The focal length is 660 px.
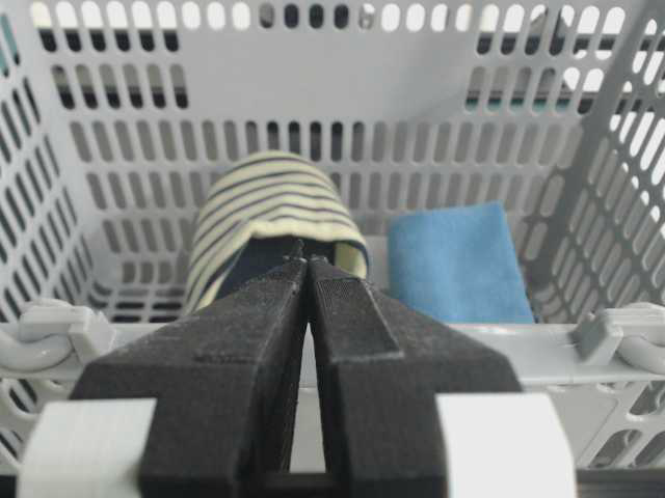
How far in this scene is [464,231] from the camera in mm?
437

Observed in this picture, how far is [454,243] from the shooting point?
0.43 metres
